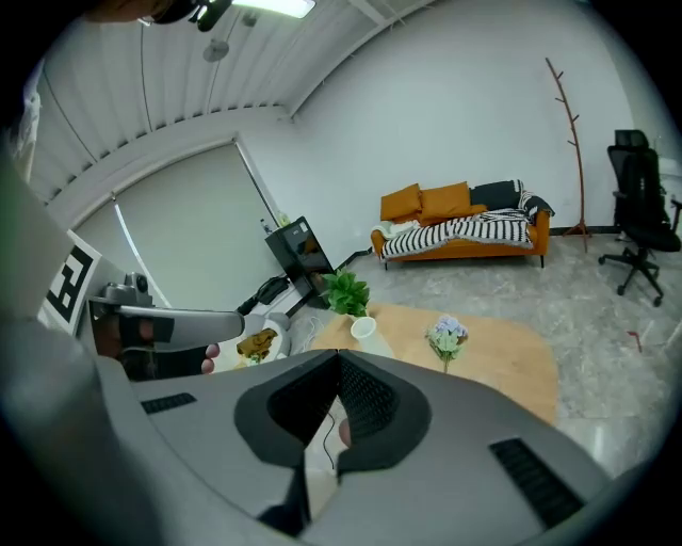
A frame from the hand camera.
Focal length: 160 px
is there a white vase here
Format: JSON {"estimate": true}
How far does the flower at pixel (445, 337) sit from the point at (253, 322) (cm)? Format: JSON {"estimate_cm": 178}
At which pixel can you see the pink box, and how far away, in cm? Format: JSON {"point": null, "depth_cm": null}
